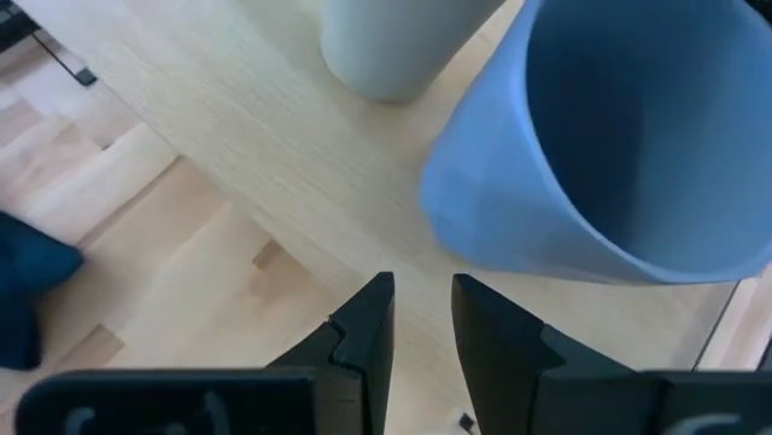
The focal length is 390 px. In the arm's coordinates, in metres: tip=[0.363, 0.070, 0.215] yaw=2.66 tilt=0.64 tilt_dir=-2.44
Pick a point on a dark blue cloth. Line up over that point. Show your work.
Dark blue cloth: at (24, 290)
Where the gripper would land: (373, 299)
Offset right in the image ~ -0.192 m
Offset up in the image ~ 0.008 m
Image right, in the arm's axes = (cos(yaw), sin(yaw)) = (cos(2.66), sin(2.66)) = (-0.886, 0.463)
Image up, in the arm's axes = (-sin(yaw), cos(yaw)) = (-0.463, -0.886)
Move = offset right * image right + offset up * image up = -0.192 * (-0.886, 0.463) + 0.008 * (-0.463, -0.886) = (0.166, -0.096) m
Goal = tip + move = (0.363, 0.070) + (0.166, -0.096) = (0.529, -0.026) m
Distance to move = sqrt(0.166**2 + (-0.096)**2) = 0.192 m
Already lined up (within 0.02 m)? 0.192 >= 0.02, so no
